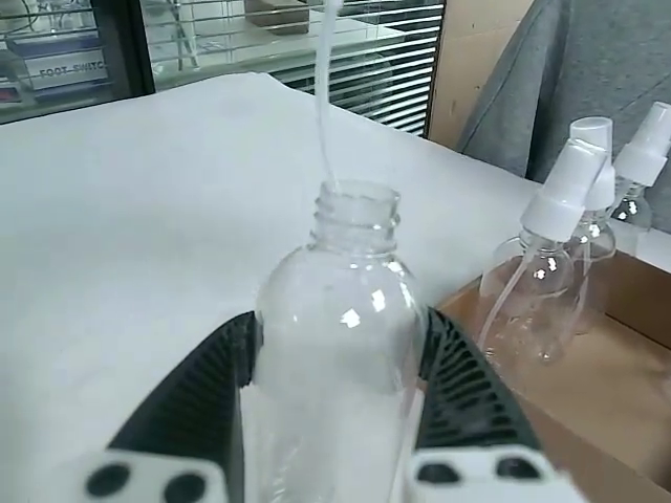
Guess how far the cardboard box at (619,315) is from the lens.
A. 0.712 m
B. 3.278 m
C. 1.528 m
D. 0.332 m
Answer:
D
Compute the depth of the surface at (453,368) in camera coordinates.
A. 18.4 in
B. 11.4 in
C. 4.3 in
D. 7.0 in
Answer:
C
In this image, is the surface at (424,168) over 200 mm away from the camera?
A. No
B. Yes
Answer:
B
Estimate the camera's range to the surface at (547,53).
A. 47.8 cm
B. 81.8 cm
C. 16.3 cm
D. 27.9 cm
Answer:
A
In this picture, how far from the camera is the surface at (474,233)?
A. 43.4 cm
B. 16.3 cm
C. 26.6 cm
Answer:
A
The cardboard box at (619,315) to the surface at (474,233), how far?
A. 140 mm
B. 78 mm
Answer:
A
